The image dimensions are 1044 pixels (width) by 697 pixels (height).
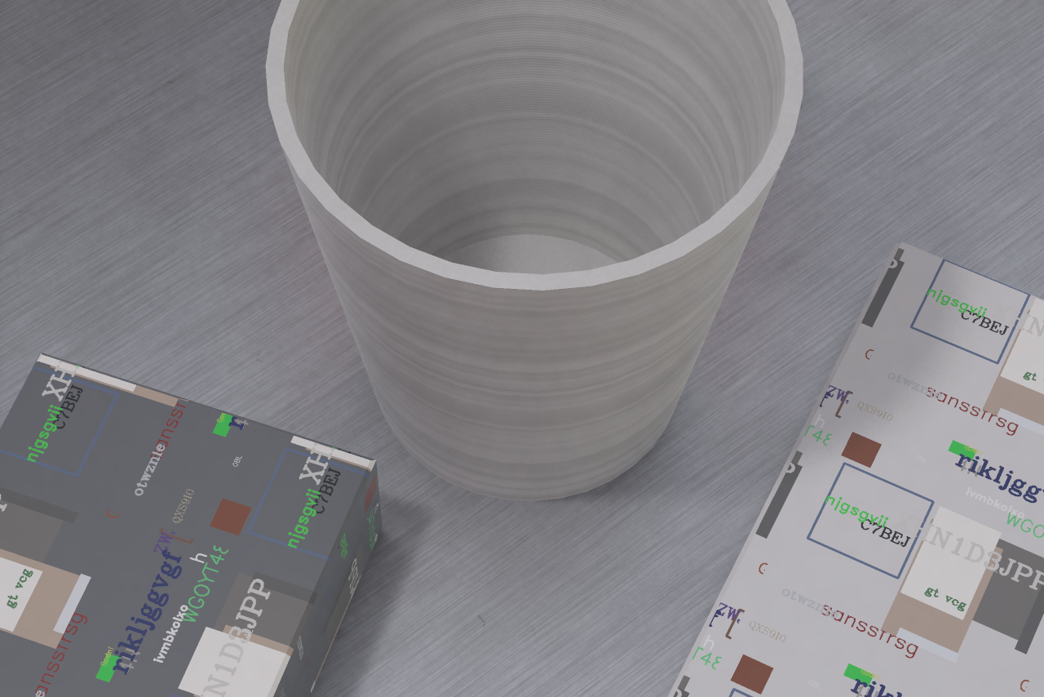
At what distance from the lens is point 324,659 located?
45.4 cm

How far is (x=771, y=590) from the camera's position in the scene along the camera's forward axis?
451 millimetres

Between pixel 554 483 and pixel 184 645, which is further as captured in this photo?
pixel 554 483

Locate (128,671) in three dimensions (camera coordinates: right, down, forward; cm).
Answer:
(-6.9, 5.6, 42.3)

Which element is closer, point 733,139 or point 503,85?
point 733,139

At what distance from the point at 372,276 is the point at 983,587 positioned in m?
0.135

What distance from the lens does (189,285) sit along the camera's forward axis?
0.498m

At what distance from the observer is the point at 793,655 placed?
444 mm

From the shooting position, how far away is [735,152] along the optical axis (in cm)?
43.6

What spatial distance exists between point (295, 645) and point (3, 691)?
0.168ft

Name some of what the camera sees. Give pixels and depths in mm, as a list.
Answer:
- cup [533,191]: 490 mm

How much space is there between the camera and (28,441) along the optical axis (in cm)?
44.6

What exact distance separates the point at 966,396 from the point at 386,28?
13.4cm

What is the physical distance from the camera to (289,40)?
40.7 cm

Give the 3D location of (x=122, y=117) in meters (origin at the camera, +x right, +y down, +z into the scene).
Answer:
(-0.086, -0.050, 0.519)

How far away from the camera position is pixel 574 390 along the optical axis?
42.2cm

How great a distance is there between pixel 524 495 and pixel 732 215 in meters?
0.102
